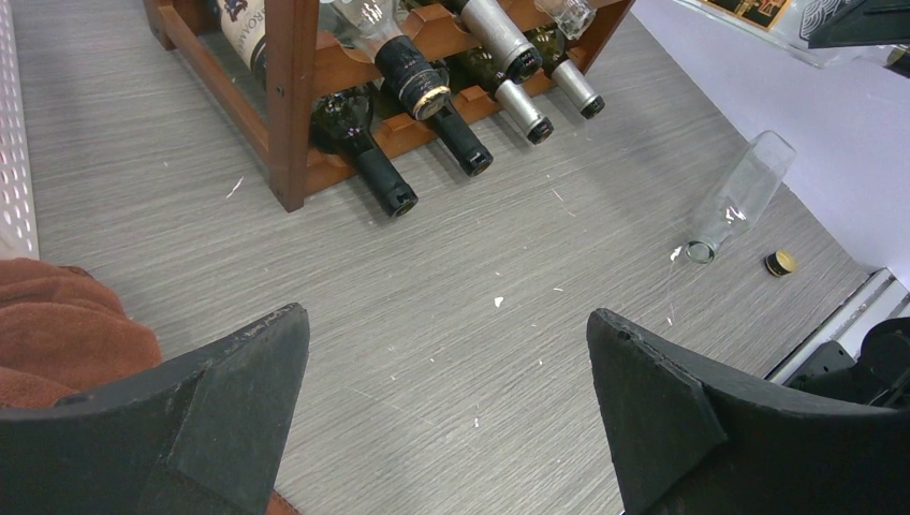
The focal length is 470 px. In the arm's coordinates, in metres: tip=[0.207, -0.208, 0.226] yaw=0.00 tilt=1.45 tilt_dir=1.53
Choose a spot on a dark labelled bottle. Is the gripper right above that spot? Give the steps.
Dark labelled bottle: at (472, 63)
Spot straight below the gripper: (355, 442)
Error right in the picture ≈ 0.073 m
Error up in the picture ≈ 0.369 m
Picture right, in the arm's axes = (cos(yaw), sin(yaw)) = (cos(0.00), sin(0.00)) = (1.000, 0.000)
Picture up, in the arm's axes = (-sin(yaw), cos(yaw)) = (0.000, 1.000)
Move = error right × picture right + error up × picture up = 0.073 × (1.000, 0.000) + 0.369 × (0.000, 1.000) = (0.073, 0.369) m
New position = tip + move = (0.207, -0.208) + (0.073, 0.369) = (0.280, 0.161) m
Distance to move = √(0.073² + 0.369²) = 0.376 m
Lined up (within 0.02 m)? 0.376 ≥ 0.02, so no
